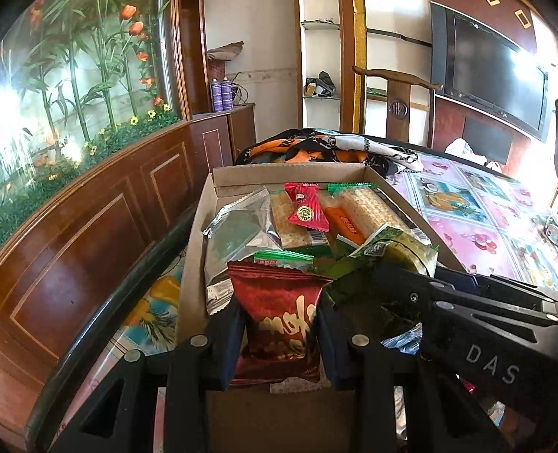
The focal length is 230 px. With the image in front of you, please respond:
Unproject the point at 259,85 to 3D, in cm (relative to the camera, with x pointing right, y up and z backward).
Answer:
(-14.2, 102.5, -142.5)

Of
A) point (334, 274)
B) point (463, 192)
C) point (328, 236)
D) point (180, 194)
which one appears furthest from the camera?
point (180, 194)

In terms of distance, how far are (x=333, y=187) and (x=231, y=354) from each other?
0.19m

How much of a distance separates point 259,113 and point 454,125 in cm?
143.9

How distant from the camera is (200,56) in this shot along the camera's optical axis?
1.07m

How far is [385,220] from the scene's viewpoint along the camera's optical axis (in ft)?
0.57

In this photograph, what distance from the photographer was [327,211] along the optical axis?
21.7 centimetres

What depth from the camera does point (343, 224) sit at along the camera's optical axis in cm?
19.7

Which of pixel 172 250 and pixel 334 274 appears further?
pixel 172 250

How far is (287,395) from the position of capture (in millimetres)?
108

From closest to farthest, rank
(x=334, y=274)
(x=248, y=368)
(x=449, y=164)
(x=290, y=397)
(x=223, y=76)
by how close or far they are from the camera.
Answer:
(x=248, y=368) < (x=290, y=397) < (x=334, y=274) < (x=449, y=164) < (x=223, y=76)

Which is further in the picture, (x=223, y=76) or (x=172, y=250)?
(x=223, y=76)

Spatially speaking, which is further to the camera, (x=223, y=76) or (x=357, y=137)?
(x=223, y=76)

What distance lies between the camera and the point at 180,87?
976mm

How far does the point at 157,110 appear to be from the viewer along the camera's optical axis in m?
0.93

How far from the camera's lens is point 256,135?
5.468ft

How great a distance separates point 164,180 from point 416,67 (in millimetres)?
1674

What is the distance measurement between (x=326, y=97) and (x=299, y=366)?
146.0cm

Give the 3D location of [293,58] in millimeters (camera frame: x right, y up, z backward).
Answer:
(99, 1150, -1242)

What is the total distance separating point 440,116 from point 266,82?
1243 millimetres

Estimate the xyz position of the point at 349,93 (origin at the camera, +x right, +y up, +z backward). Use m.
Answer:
(0.435, 0.837, -1.198)

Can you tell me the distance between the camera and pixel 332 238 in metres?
0.19

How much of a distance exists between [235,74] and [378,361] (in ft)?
5.96
